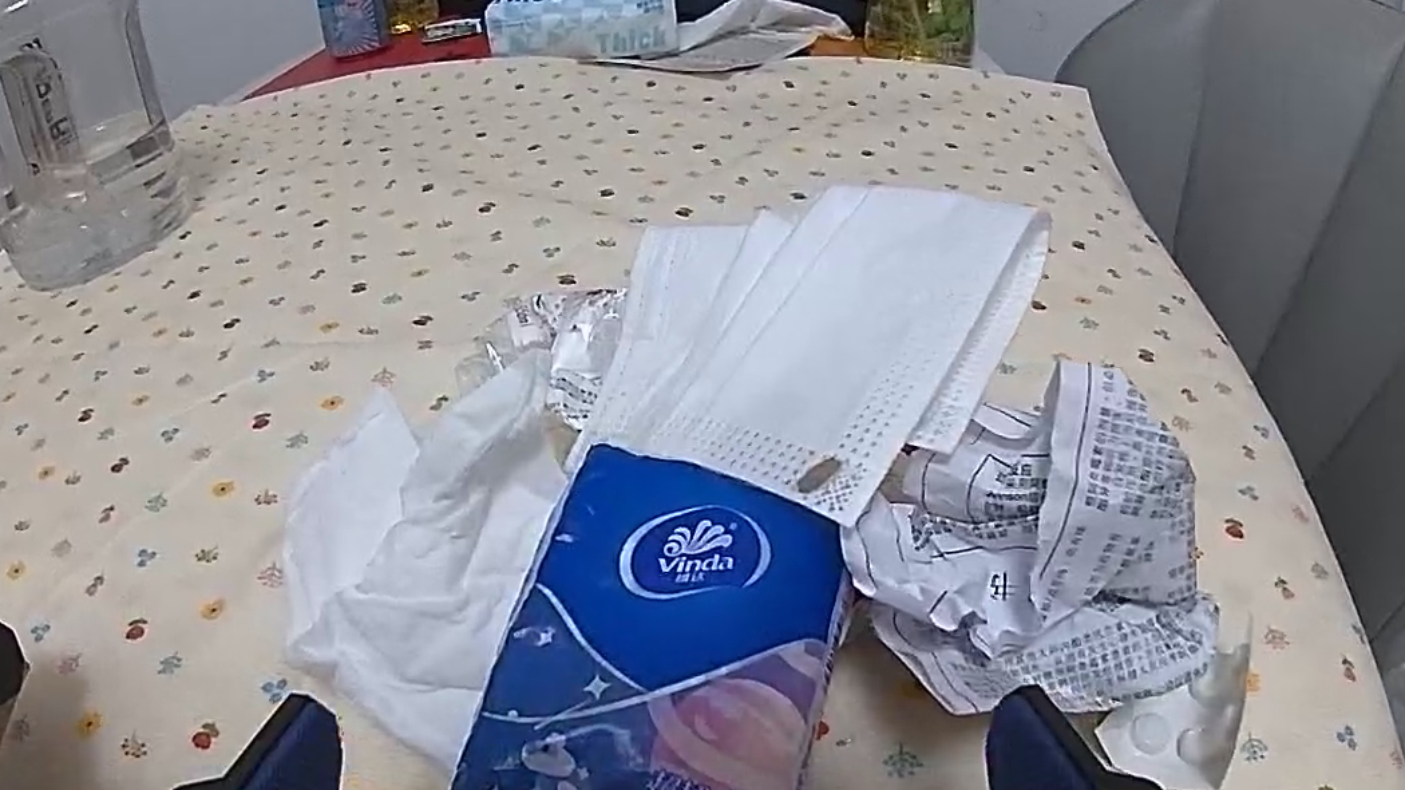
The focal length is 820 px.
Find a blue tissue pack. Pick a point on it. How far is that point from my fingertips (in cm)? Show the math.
Where the fingertips would meet: at (666, 687), depth ≈ 12.9 cm
Blue tissue pack: at (641, 735), depth ≈ 12.1 cm
Forward = object depth − fingertip depth = 12.1 − 12.9 = -0.8 cm
Right of the fingertips ≈ -0.4 cm
Down from the fingertips ≈ 0.5 cm
Total distance = √(forward² + right² + down²) = √((-0.8)² + (-0.4)² + 0.5²) = 1.0 cm
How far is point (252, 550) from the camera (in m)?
0.210
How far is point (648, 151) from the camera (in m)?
0.409
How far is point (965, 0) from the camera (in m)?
0.517
